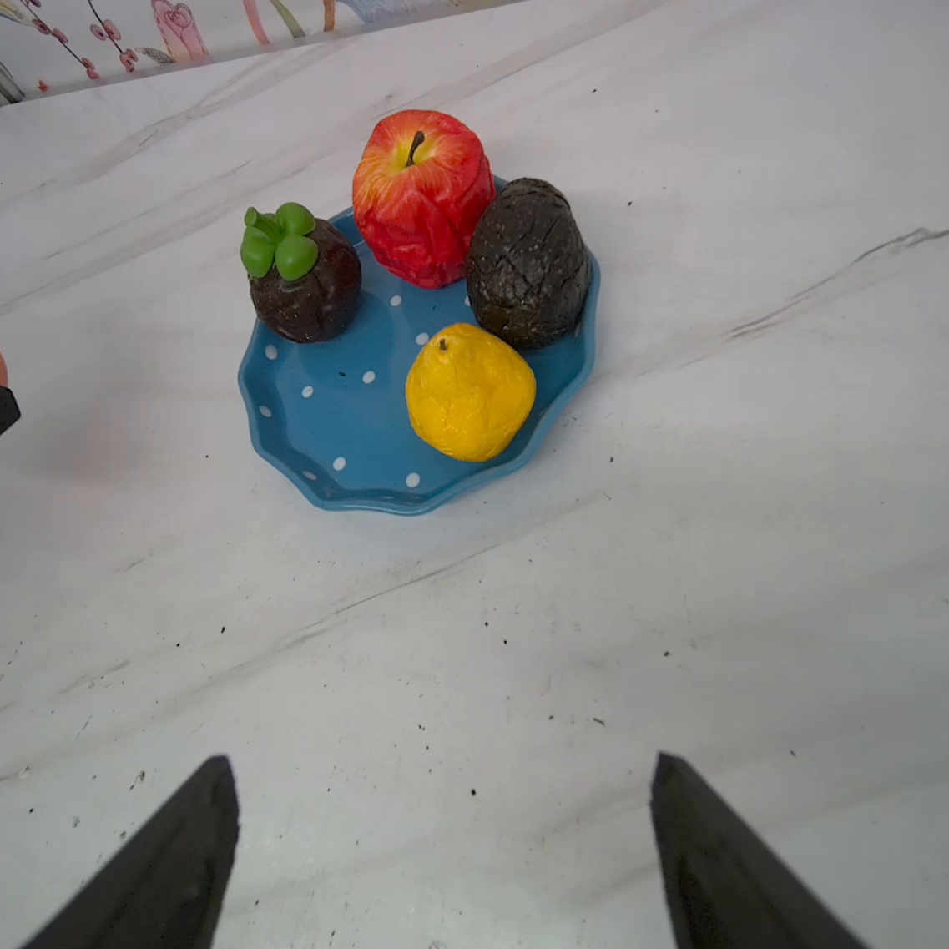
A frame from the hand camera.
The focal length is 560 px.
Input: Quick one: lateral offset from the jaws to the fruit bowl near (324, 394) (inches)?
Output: For the fruit bowl near (324, 394): 2.7 inches to the left.
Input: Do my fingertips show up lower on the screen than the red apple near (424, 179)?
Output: Yes.
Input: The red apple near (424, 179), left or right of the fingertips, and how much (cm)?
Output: Something like 1.0 centimetres to the left.
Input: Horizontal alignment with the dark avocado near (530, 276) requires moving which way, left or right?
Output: right
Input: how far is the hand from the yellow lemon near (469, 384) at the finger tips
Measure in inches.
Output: 6.3 inches.
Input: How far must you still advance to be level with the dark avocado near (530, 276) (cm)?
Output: Roughly 18.5 centimetres ahead of the tips.
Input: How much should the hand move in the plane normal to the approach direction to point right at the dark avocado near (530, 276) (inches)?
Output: The in-plane displacement from the gripper axis to the dark avocado near (530, 276) amounts to 1.4 inches to the right and 2.1 inches up.
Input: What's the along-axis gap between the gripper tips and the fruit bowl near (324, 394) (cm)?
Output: Approximately 23.8 centimetres.
